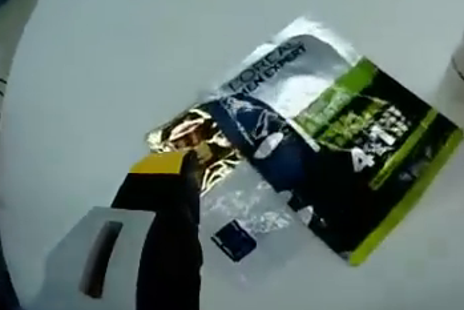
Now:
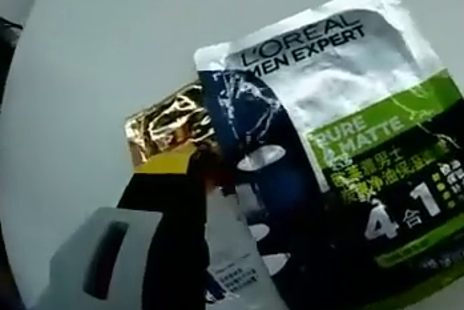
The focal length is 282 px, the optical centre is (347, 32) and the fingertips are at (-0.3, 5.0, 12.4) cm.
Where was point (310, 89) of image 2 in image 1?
[284, 92]
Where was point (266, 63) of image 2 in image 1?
[249, 85]
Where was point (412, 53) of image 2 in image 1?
[340, 53]
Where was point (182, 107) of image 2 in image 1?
[193, 119]
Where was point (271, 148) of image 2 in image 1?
[273, 136]
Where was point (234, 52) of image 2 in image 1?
[223, 84]
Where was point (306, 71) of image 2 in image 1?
[277, 81]
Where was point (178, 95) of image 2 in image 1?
[189, 111]
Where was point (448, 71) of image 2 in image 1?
[366, 57]
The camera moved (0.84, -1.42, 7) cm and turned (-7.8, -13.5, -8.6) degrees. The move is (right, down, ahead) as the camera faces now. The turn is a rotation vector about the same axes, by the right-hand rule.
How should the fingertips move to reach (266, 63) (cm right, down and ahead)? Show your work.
Match in image 1: (249, 85)
Lens distortion: too large to triangulate
Depth by eye: about 14.3 cm
Right of the camera = (x - centre x) * depth / focal length = (266 - 347) * 14.3 / 282 = -4.1 cm
Down from the camera = (y - centre y) * depth / focal length = (63 - 32) * 14.3 / 282 = 1.6 cm
Offset = (right, down, depth) - fingertips = (-4.1, 1.6, 14.3) - (-0.3, 5.0, 12.4) = (-3.8, -3.4, 1.9) cm
Would the fingertips close on that exact spot? no
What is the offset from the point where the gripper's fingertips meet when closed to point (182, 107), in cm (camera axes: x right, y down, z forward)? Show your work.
Match in image 1: (193, 119)
Lens distortion: too large to triangulate
Depth by eye: about 13.0 cm
Right of the camera: about -8.9 cm
Down from the camera: about 4.1 cm
Offset = (right, down, depth) - fingertips = (-8.9, 4.1, 13.0) - (-0.3, 5.0, 12.4) = (-8.6, -0.9, 0.6) cm
Would the fingertips close on that exact spot? no
